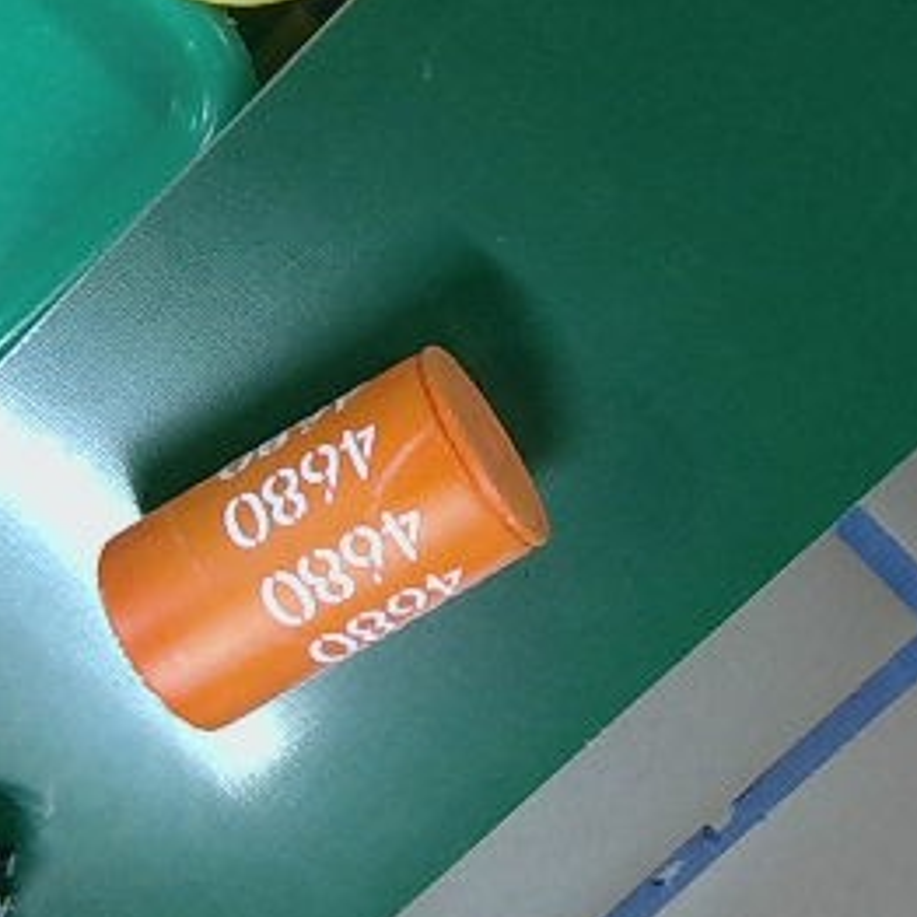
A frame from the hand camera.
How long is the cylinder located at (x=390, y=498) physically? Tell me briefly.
Somewhere around 3.5in.
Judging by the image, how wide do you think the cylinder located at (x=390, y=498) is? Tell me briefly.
roughly 1.8in
